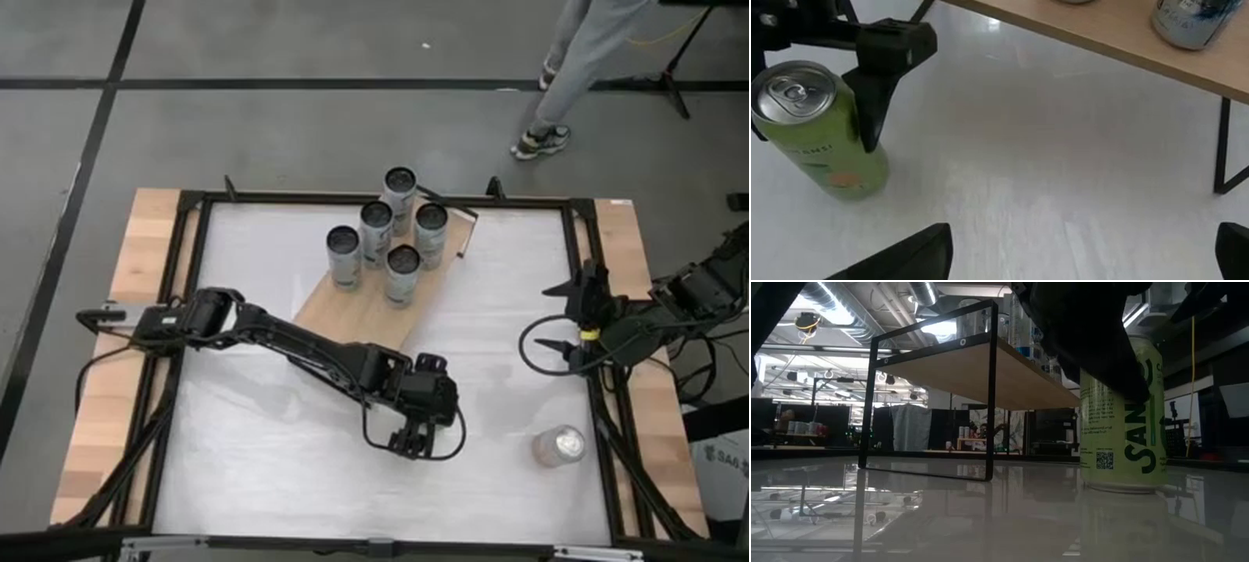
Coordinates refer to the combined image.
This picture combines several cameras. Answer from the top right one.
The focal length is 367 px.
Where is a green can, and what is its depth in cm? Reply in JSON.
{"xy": [816, 129], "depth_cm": 24.1}
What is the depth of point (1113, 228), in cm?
37.0
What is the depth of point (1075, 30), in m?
0.28
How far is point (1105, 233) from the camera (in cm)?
36.6
